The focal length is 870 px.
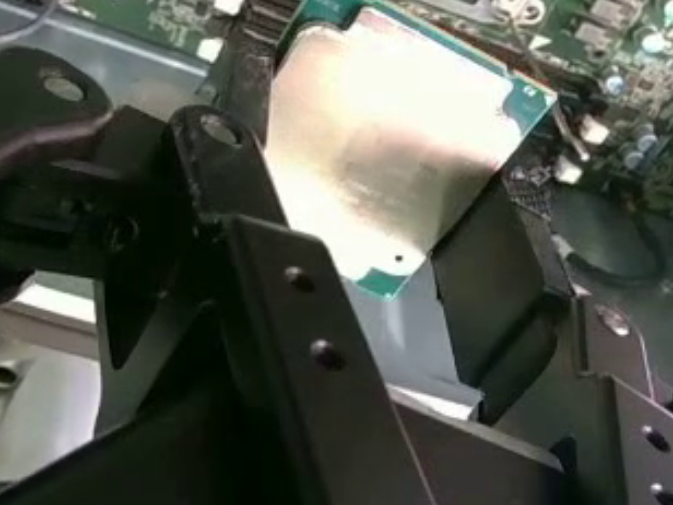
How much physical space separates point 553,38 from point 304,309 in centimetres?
26.6

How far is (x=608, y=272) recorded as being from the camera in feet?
1.086

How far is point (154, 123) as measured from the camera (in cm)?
11.8

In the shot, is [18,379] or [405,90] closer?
[405,90]

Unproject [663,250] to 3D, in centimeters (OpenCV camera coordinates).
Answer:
(13.1, -0.1, 35.0)

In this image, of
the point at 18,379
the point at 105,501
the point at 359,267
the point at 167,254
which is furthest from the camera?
the point at 18,379

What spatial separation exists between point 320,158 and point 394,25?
2.6cm

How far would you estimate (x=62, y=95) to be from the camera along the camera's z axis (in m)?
0.103

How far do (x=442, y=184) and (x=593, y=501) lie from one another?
0.230ft

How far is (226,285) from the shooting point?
87mm

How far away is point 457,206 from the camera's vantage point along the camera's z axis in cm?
15.1

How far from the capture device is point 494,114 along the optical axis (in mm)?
142

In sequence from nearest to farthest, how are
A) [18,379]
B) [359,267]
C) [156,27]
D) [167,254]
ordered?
[167,254] < [359,267] < [156,27] < [18,379]

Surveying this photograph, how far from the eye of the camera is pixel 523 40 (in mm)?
320

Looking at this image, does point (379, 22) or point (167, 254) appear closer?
point (167, 254)

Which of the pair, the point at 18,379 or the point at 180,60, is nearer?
the point at 180,60

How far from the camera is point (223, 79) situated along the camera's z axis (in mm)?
132

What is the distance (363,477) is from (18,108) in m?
0.058

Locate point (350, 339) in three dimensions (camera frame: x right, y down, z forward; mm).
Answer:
(1, 8, 85)

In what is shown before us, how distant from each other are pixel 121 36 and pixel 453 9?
0.411 feet

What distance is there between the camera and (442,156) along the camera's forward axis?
5.72 inches

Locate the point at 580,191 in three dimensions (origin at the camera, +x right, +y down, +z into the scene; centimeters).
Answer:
(10.3, -2.6, 36.8)
